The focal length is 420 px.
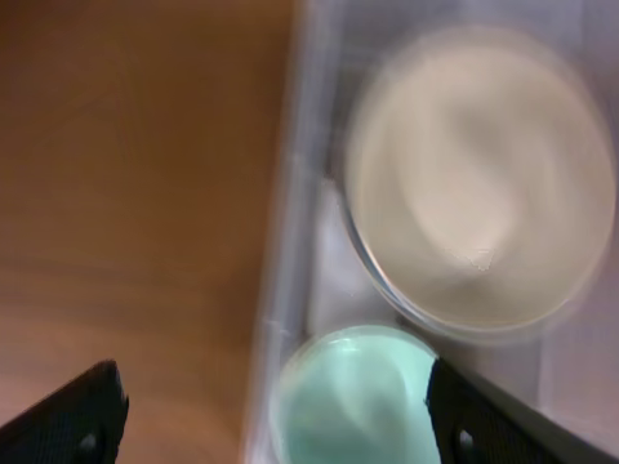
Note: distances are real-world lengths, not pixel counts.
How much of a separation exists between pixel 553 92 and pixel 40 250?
39.7 centimetres

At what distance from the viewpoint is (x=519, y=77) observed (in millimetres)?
313

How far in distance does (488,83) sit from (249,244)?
0.711 ft

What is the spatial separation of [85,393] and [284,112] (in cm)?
30.0

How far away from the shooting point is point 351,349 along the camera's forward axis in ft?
1.10

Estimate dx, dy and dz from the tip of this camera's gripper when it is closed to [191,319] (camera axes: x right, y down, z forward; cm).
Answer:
(-8.4, 3.3, 22.4)

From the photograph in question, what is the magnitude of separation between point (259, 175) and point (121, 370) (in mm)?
184

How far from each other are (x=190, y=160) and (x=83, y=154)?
3.26 inches

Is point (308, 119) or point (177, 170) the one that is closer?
point (177, 170)

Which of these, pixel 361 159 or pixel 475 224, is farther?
pixel 475 224

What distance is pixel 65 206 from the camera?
12.17 inches

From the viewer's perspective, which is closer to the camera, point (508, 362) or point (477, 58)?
point (477, 58)

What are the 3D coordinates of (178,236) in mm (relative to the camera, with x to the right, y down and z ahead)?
(-103, 4, 322)

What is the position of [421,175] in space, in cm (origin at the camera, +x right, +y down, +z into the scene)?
(8.6, -4.4, 33.2)

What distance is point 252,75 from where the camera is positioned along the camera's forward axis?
343 millimetres

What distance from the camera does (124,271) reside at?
313 millimetres

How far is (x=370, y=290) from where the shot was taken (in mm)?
344

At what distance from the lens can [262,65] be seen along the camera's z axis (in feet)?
1.13

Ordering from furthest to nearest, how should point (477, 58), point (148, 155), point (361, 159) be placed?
point (148, 155) → point (477, 58) → point (361, 159)

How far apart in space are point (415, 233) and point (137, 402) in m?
0.25

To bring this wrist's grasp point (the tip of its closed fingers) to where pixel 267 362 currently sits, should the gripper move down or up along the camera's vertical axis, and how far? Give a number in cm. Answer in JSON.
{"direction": "down", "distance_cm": 6.8}

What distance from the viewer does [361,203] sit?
0.27 meters

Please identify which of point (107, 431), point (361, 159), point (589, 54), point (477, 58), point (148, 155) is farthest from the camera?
point (589, 54)

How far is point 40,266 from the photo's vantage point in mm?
303

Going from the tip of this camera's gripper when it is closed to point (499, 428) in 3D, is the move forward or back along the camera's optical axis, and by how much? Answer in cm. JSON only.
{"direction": "back", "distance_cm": 2.6}

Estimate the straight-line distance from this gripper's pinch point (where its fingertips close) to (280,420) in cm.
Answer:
25.6

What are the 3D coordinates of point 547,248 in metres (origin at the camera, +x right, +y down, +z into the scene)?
(0.176, 0.012, 0.322)
